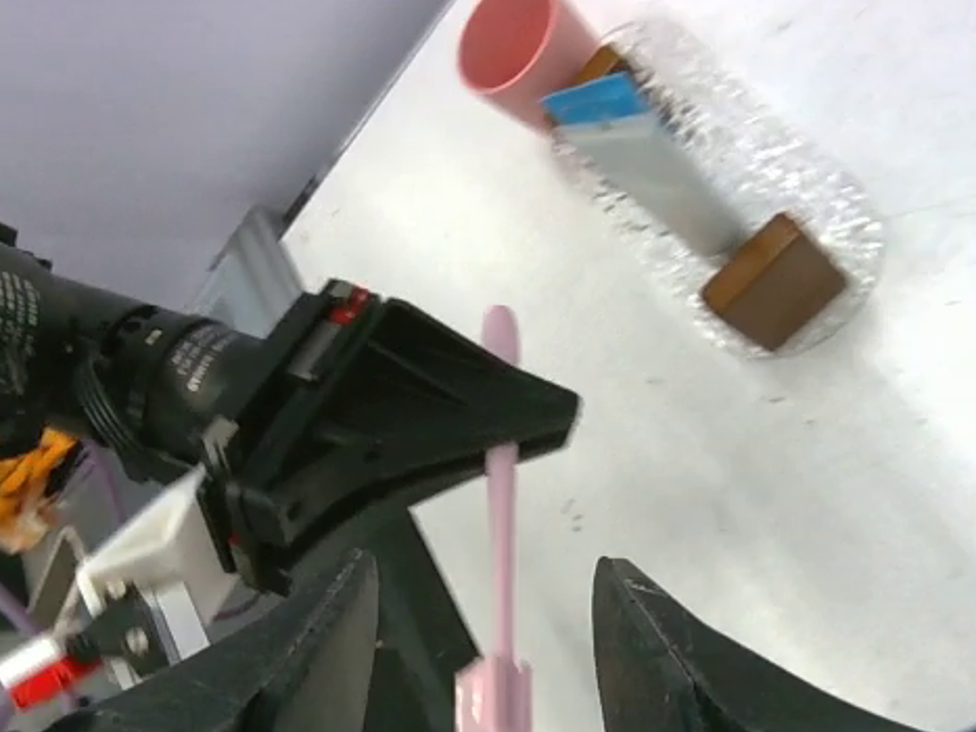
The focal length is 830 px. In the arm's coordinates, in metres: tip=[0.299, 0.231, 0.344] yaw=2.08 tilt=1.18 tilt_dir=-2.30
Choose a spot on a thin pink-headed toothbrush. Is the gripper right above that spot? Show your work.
Thin pink-headed toothbrush: at (494, 691)
Going straight down, the gripper lands at: (912, 613)
Gap right in the picture ≈ -0.054 m
Gap up in the picture ≈ -0.027 m
Picture right, in the arm's axes = (cos(yaw), sin(yaw)) = (cos(2.08), sin(2.08)) = (-0.487, 0.873)
Picture up, in the arm's axes = (-sin(yaw), cos(yaw)) = (-0.873, -0.487)
Move = gap right × picture right + gap up × picture up = -0.054 × (-0.487, 0.873) + (-0.027) × (-0.873, -0.487) = (0.050, -0.034) m
Target = tip + move = (0.299, 0.231) + (0.050, -0.034) = (0.349, 0.197) m
Length of the move = √(0.050² + (-0.034)²) = 0.060 m
Lined up (within 0.02 m)? 0.060 ≥ 0.02, so no
